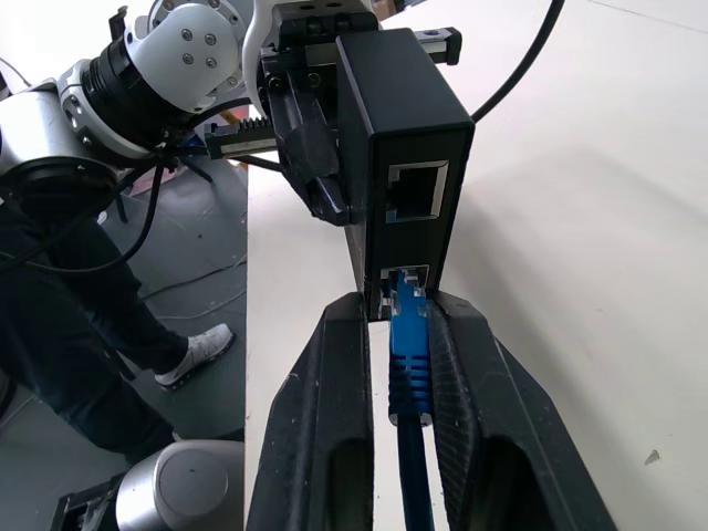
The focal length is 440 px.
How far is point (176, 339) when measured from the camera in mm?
1262

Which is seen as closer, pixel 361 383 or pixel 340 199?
pixel 361 383

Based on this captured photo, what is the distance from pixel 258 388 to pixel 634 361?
0.600 feet

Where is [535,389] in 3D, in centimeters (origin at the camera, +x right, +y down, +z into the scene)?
(2.8, 1.9, 6.5)

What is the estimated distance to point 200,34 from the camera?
0.197 metres

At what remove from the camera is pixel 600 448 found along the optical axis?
0.162m

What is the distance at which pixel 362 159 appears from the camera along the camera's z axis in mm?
85

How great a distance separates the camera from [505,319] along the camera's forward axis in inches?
8.48

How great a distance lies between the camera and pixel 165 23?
7.63 inches

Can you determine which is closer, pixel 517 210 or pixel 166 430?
pixel 517 210

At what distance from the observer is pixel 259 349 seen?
0.860 ft

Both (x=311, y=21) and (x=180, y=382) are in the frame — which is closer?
(x=311, y=21)

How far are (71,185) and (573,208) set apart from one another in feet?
0.925

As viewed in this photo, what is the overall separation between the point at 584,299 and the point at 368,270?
0.155m

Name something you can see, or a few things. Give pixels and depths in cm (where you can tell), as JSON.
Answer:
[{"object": "box", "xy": [401, 167], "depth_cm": 8.1}, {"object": "cable", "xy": [409, 365]}]

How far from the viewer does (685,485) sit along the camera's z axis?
0.146 metres

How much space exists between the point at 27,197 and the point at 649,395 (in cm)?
31.3

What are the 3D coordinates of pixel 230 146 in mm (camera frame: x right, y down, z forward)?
(-50, -50, 185)
